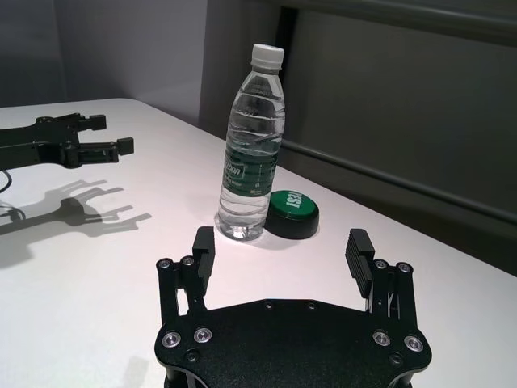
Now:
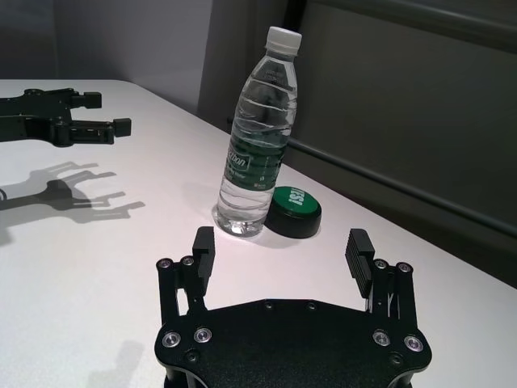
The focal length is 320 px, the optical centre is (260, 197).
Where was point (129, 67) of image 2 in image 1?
[131, 85]
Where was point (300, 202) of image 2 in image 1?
[298, 205]
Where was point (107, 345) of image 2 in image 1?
[121, 346]
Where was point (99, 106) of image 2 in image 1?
[104, 127]
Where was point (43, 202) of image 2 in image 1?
[58, 219]
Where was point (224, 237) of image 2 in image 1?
[226, 242]
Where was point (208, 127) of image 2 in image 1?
[209, 137]
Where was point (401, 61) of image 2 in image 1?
[395, 59]
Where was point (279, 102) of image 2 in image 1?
[267, 112]
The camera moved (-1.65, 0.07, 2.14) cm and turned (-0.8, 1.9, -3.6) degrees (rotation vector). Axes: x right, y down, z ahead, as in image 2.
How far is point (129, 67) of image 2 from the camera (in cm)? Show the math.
In image 1: (131, 85)
Lens distortion: small
Corrected for the turn = (131, 85) rotated by (0.8, -1.9, 3.6) degrees = (125, 70)
Shift in x = 125 - 129 = -4 px, too small to triangulate
Depth by eye ≈ 79.2 cm
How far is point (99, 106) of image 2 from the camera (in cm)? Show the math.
In image 1: (104, 127)
Lens distortion: small
Corrected for the turn = (104, 127) rotated by (0.8, -1.9, 3.6) degrees = (95, 111)
Shift in y = 111 - 106 = 5 px, too small to triangulate
Depth by eye ≈ 38.7 cm
